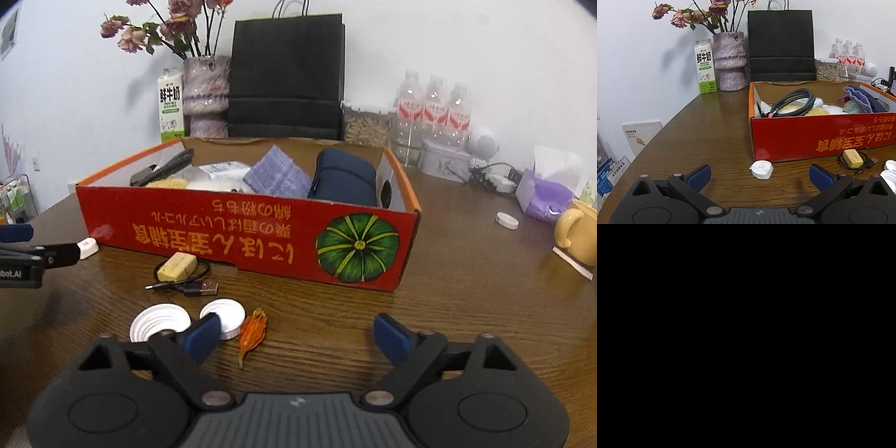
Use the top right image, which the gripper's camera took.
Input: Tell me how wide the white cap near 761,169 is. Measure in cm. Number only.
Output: 3.0
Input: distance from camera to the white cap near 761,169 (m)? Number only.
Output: 0.193
